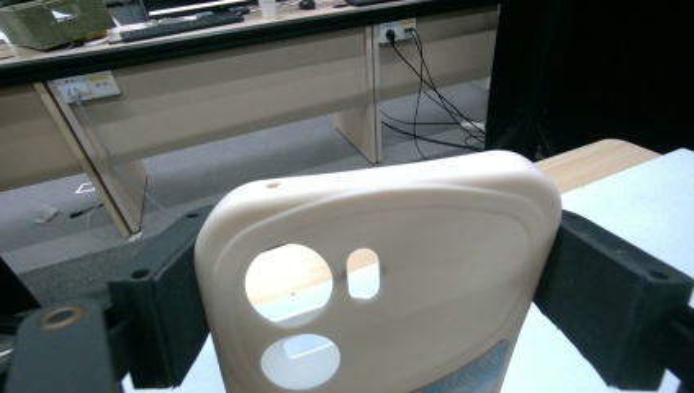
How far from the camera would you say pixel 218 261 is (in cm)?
7.2

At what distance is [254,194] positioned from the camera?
0.07 m

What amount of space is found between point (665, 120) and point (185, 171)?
6.784 feet

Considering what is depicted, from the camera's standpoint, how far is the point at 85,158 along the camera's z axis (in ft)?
4.32

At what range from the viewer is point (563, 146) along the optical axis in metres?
1.36

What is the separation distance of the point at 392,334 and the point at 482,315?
0.02 m

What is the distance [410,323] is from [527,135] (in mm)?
1532

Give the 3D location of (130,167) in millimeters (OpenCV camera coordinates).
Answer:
(-1025, -139, 1676)

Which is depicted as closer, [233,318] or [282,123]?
[233,318]

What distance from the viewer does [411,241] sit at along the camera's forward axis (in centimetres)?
7.6

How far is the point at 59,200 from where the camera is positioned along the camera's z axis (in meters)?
1.84

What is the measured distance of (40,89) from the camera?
1.16m

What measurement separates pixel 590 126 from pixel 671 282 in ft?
4.72

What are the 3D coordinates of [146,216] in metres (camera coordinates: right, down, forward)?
(-0.943, 0.094, 1.671)

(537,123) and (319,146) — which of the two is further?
(319,146)

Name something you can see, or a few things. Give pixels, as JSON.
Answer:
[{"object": "cream phone case", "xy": [380, 271]}]

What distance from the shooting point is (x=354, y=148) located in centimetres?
205.4

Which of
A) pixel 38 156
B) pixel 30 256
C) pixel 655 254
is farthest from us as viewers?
pixel 30 256
